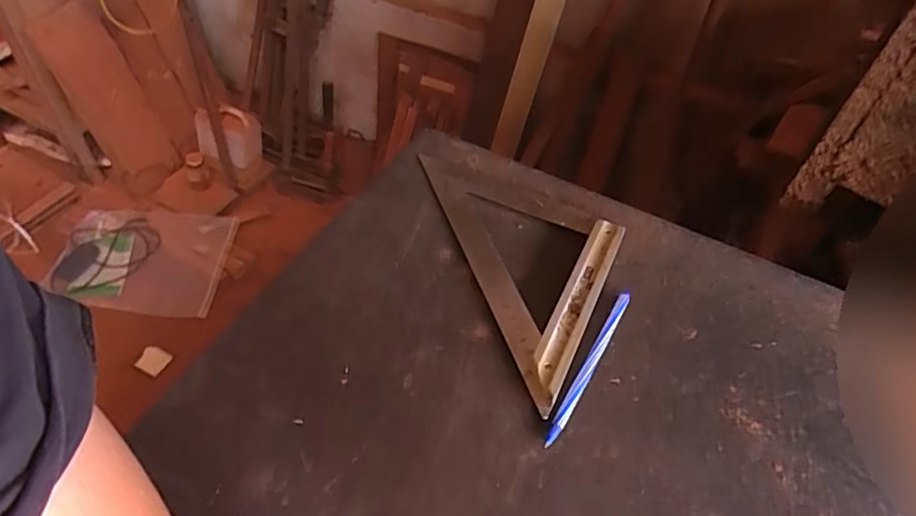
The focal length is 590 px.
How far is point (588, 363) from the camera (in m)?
0.398
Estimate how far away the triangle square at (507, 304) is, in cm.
46.2
